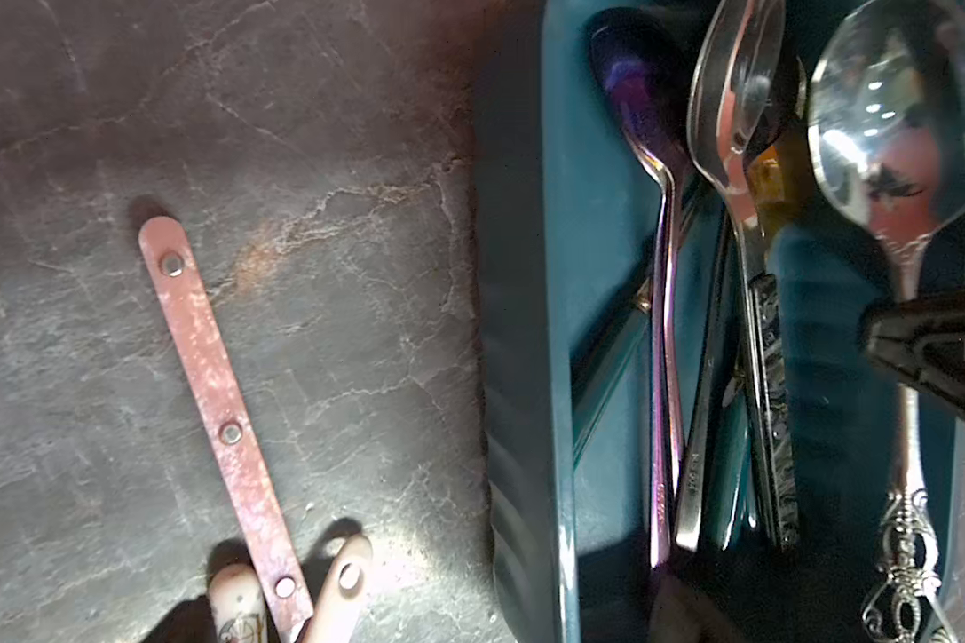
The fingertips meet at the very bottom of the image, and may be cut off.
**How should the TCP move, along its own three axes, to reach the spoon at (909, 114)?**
Right by 14.4 cm; up by 4.9 cm; forward by 12.2 cm

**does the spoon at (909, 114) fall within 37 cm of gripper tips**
Yes

